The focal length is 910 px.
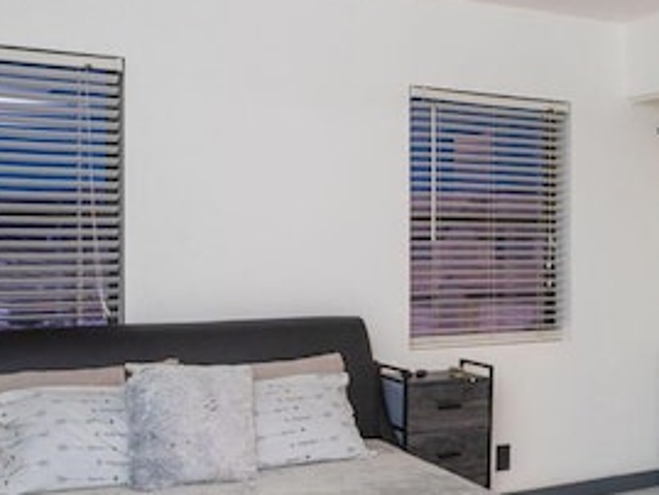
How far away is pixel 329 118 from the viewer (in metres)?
4.40

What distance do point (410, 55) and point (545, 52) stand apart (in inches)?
32.5

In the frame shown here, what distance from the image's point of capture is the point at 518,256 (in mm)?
4888

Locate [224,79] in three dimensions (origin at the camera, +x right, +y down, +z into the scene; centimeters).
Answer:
(-45, -75, 421)

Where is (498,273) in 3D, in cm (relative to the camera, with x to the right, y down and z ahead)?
(91, 14, 484)

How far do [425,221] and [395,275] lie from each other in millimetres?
339

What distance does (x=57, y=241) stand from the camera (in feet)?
13.2

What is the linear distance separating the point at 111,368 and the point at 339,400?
0.86 meters

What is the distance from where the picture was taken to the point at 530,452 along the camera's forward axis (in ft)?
15.6

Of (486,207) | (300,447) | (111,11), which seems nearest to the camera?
(300,447)

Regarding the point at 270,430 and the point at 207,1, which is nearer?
the point at 270,430

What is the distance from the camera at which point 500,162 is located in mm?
4840

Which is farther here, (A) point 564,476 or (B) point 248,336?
(A) point 564,476

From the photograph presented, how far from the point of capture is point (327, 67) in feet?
14.4

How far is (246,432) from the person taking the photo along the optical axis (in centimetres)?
334

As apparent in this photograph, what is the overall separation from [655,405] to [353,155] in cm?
233

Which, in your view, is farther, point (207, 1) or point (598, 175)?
point (598, 175)

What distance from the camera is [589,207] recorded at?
4.94m

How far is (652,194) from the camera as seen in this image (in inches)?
201

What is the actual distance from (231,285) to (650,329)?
8.07 feet

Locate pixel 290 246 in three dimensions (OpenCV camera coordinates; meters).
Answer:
(-0.17, -0.01, 4.33)

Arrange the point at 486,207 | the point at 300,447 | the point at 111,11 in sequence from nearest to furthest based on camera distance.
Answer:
the point at 300,447
the point at 111,11
the point at 486,207

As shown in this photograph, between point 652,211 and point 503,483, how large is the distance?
5.85 feet
